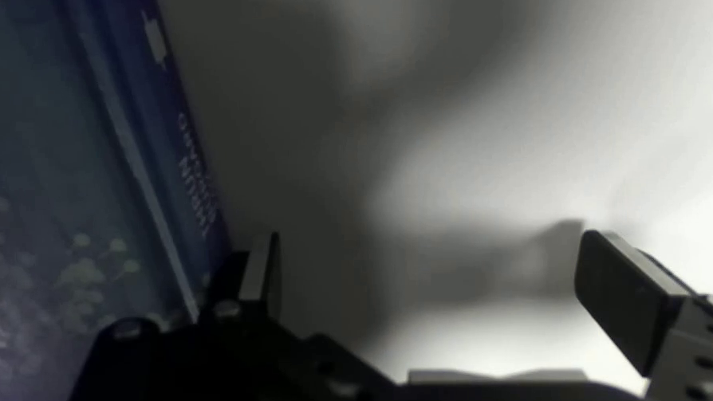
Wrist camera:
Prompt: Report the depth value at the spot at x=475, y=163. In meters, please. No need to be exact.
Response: Approximately 0.15 m

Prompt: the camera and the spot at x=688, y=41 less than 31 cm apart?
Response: Yes

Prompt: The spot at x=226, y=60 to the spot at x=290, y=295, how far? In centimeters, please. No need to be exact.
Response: Approximately 8 cm

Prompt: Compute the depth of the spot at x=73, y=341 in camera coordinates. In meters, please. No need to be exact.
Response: Approximately 0.13 m

